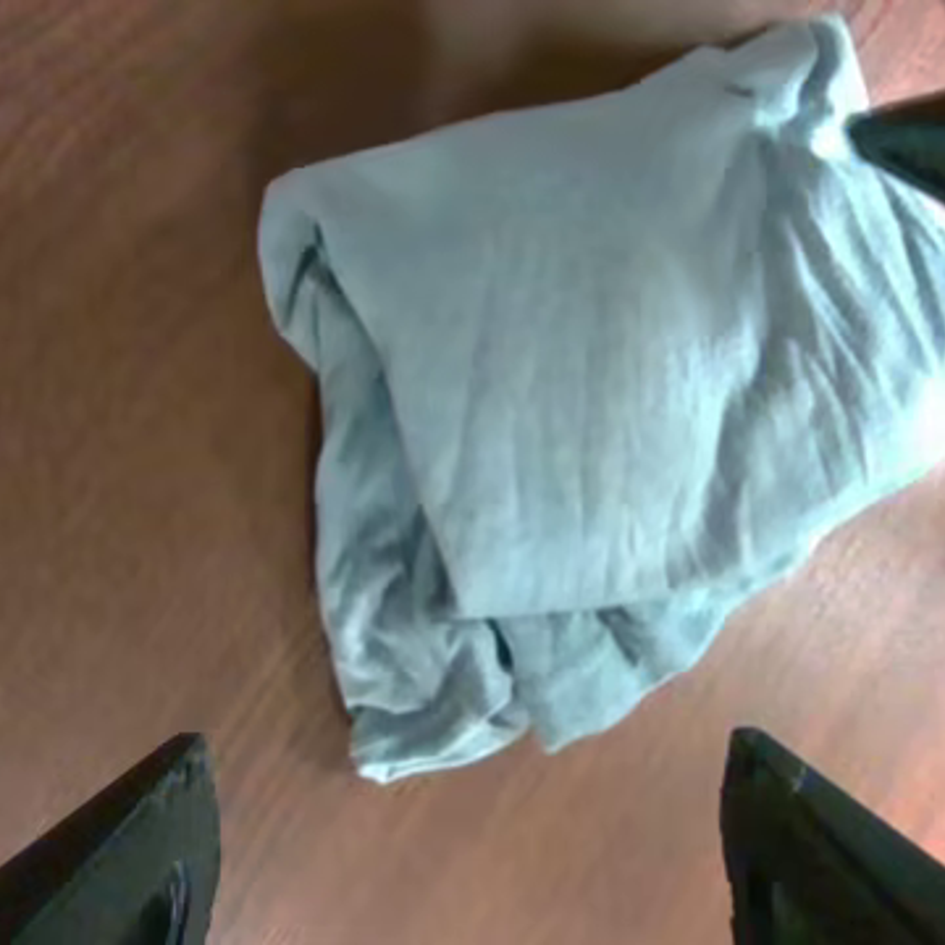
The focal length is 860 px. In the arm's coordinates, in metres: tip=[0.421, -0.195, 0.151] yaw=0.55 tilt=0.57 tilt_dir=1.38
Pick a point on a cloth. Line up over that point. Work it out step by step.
Cloth: at (639, 324)
Going straight down, the gripper lands at: (248, 566)
Gap right in the image ≈ 0.108 m
Gap up in the image ≈ 0.071 m
Image right, in the arm's axes = (cos(yaw), sin(yaw)) = (cos(0.55), sin(0.55)) = (0.853, 0.523)
Image up, in the arm's axes = (-sin(yaw), cos(yaw)) = (-0.523, 0.853)
Move = gap right × image right + gap up × image up = 0.108 × (0.853, 0.523) + 0.071 × (-0.523, 0.853) = (0.055, 0.117) m
New position = tip + move = (0.421, -0.195) + (0.055, 0.117) = (0.476, -0.078) m
Length of the move = √(0.055² + 0.117²) = 0.129 m
Lined up before moving (within 0.02 m)? 0.129 ≥ 0.02, so no
